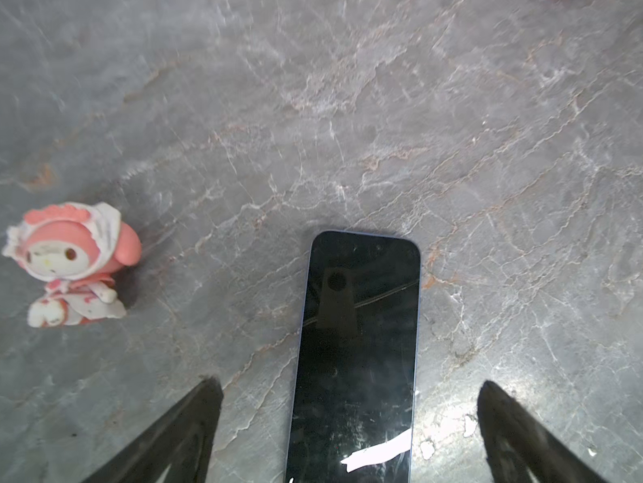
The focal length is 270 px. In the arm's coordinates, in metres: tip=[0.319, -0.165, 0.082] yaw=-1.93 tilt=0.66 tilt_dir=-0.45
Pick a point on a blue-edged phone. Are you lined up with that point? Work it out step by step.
Blue-edged phone: pixel (358, 334)
Spot straight below the gripper: (335, 351)
Error right in the picture ≈ 0.014 m
Error up in the picture ≈ 0.008 m
Picture right, in the arm's axes = (cos(yaw), sin(yaw)) = (cos(-1.93), sin(-1.93)) = (-0.352, -0.936)
Picture up, in the arm's axes = (-sin(yaw), cos(yaw)) = (0.936, -0.352)
Move = error right × picture right + error up × picture up = 0.014 × (-0.352, -0.936) + 0.008 × (0.936, -0.352) = (0.003, -0.016) m
Goal = tip + move = (0.319, -0.165) + (0.003, -0.016) = (0.322, -0.181) m
Distance to move = √(0.003² + (-0.016)²) = 0.016 m
Lined up (within 0.02 m)? 0.016 < 0.02, so yes
